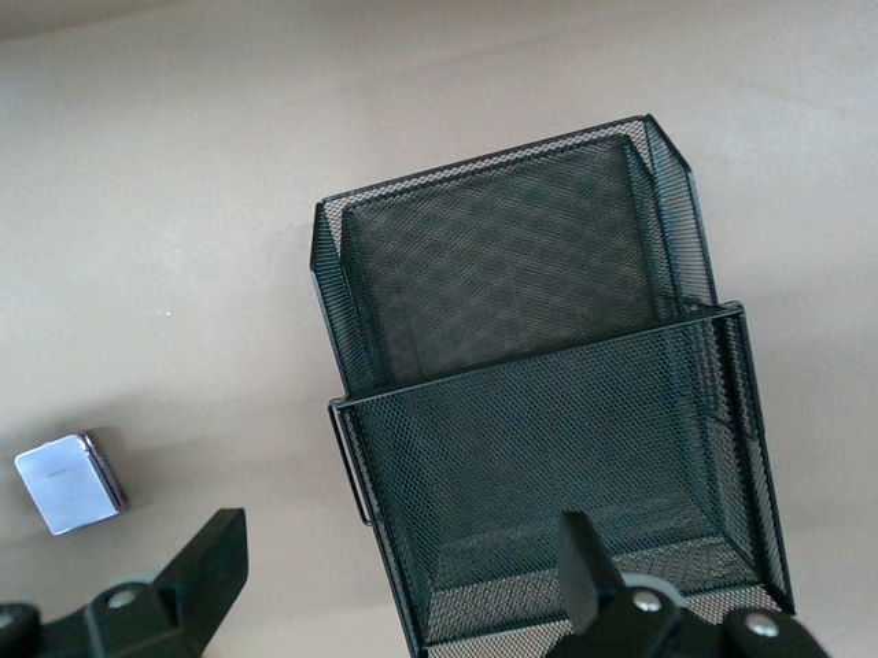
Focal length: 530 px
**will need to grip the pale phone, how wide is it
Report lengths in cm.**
7.7

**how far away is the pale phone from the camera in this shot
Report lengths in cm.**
49.7

